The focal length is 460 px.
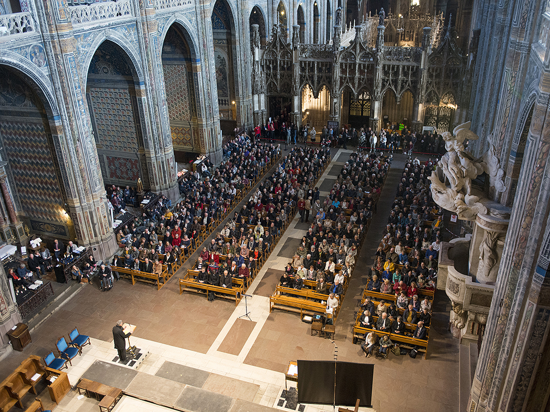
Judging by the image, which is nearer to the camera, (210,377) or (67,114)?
(210,377)

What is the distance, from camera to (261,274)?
63.9 ft

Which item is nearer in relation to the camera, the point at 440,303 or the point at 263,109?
the point at 440,303

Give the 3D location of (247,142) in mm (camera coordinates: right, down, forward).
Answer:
(-1839, -4249, 31090)

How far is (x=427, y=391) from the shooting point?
44.7ft

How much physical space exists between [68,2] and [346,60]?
61.2ft

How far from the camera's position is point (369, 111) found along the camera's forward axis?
34.1m

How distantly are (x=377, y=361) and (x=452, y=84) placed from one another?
68.6ft

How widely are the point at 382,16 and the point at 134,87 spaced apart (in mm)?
18635

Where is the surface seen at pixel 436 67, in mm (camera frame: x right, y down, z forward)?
(10221, -8788, 29323)

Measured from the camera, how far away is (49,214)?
20.6m

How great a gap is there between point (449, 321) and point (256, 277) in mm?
7627

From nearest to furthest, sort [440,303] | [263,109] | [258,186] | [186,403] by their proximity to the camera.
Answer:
[186,403], [440,303], [258,186], [263,109]

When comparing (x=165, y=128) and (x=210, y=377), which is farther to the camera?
(x=165, y=128)

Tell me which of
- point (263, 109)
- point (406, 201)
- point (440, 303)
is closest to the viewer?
point (440, 303)

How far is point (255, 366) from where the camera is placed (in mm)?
14814

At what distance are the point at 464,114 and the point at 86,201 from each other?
75.1 ft

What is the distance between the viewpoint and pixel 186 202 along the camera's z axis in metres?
23.4

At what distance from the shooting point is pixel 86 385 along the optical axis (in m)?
13.7

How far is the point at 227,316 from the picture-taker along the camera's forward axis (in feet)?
56.1

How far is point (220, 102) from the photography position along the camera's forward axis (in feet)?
114

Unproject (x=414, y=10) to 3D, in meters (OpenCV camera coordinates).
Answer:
(14.03, -19.76, 46.73)

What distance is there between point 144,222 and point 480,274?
15.9m
